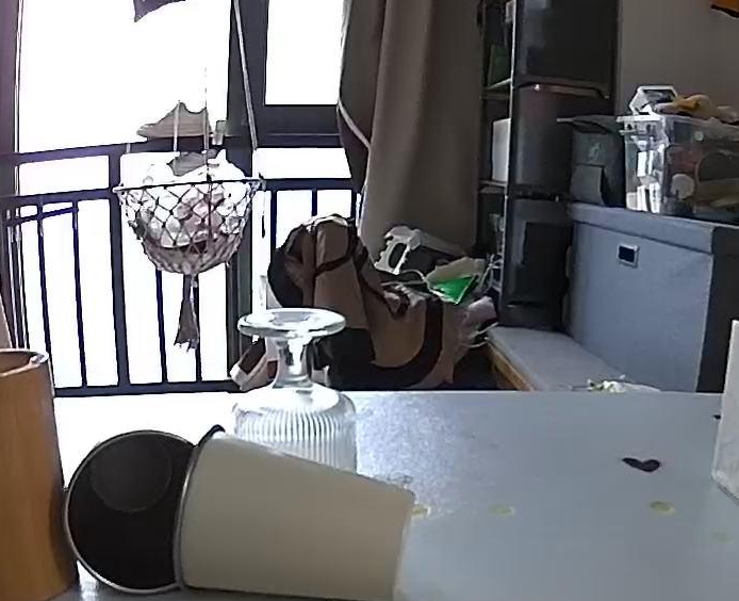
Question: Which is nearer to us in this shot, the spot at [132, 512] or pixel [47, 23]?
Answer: spot at [132, 512]

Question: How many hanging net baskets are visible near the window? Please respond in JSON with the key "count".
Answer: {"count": 1}

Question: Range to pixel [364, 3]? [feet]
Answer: 7.9

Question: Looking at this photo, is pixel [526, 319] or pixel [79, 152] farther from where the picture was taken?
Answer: pixel [79, 152]

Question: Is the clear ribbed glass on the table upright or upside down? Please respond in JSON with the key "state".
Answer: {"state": "upside down"}

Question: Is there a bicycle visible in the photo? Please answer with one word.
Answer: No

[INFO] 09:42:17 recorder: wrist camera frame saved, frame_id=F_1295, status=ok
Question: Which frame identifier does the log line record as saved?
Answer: The log line records the frame identifier F_1295.

